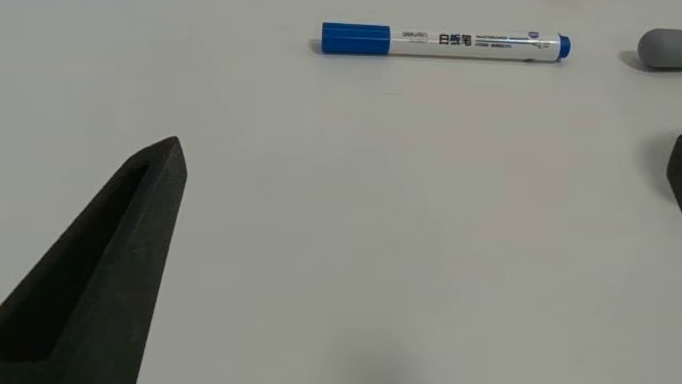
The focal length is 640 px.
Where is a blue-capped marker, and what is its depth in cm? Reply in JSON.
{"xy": [353, 39], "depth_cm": 35.6}
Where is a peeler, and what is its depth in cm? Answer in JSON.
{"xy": [671, 49], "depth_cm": 37.0}
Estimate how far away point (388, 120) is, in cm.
31.8
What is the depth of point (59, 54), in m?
0.34
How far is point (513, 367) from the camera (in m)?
0.22
